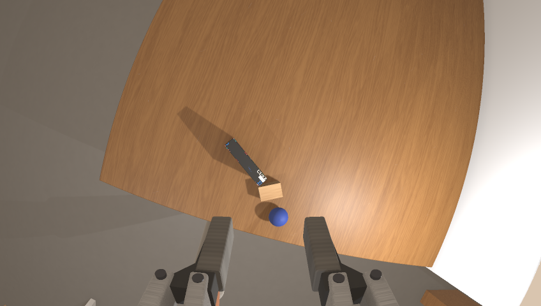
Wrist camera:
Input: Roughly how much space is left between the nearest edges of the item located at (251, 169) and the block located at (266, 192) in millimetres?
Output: ~13 mm.
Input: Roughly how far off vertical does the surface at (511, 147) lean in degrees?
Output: ~0°.
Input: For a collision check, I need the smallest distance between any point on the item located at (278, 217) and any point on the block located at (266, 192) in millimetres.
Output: ~23 mm.
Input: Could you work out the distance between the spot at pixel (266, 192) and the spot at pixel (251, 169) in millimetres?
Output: ~85 mm.
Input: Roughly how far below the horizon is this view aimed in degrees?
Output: ~81°.
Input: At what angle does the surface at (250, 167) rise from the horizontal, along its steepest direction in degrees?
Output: ~0°.
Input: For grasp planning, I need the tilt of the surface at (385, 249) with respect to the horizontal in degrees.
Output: ~0°.
